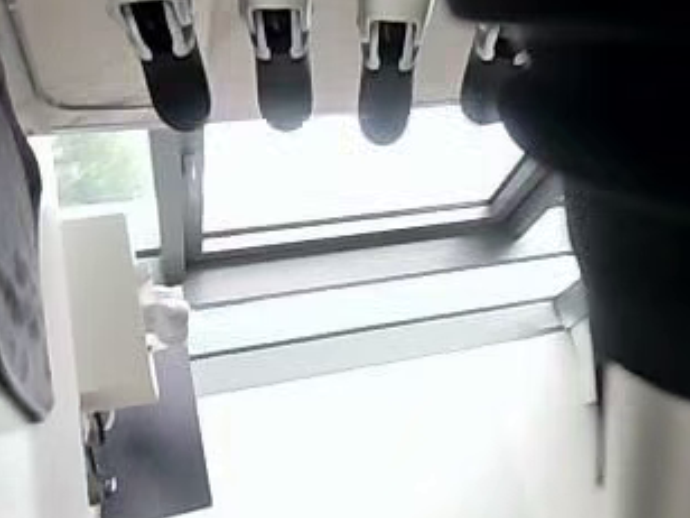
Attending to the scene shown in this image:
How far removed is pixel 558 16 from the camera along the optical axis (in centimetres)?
5.4

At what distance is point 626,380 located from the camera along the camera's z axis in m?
0.065

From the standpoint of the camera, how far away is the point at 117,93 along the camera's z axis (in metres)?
0.915

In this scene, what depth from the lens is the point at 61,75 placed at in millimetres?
863

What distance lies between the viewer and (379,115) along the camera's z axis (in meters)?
0.178

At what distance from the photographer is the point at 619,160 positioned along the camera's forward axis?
2.09 inches

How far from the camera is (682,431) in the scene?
0.204 feet

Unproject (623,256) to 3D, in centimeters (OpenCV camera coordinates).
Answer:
(2.4, 0.0, 5.8)

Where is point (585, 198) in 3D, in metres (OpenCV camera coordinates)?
(0.020, -0.005, 0.058)

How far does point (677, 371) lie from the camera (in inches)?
2.36

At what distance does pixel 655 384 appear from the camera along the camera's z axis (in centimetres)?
6.2

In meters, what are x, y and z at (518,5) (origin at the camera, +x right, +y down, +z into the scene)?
(0.014, -0.021, 0.057)
